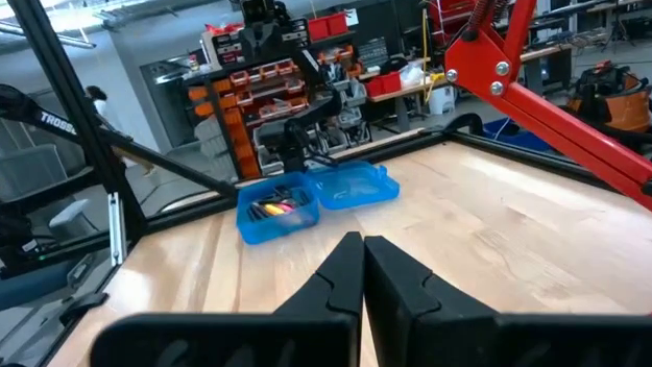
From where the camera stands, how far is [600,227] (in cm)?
36.5

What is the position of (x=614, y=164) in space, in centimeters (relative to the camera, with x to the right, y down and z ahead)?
(17.6, -1.2, 20.3)

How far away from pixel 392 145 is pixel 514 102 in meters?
0.584

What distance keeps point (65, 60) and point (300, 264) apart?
56.4cm

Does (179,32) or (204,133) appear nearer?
(204,133)

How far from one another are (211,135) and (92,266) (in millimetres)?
1186

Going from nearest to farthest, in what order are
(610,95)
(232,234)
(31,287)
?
(232,234)
(31,287)
(610,95)

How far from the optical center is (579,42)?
8.365 feet

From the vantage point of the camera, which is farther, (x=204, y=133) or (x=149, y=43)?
(x=149, y=43)

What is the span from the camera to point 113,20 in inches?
183.36

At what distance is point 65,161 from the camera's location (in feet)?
7.002

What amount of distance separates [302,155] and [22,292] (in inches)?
66.59

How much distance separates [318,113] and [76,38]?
209.96 inches

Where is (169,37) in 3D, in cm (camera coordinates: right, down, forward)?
(-227.9, -213.6, 494.1)

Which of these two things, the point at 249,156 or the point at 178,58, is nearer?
the point at 249,156

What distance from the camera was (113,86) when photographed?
189.17 inches

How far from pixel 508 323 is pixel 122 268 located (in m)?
0.687

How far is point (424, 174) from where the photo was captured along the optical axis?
64.0cm

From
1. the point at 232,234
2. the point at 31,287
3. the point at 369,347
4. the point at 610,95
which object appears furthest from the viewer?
the point at 610,95

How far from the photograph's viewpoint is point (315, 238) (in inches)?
20.29

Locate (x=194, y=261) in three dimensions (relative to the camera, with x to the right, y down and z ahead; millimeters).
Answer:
(-214, 127, 550)

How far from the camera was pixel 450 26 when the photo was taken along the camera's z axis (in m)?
3.975

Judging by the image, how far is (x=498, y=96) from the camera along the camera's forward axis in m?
0.243
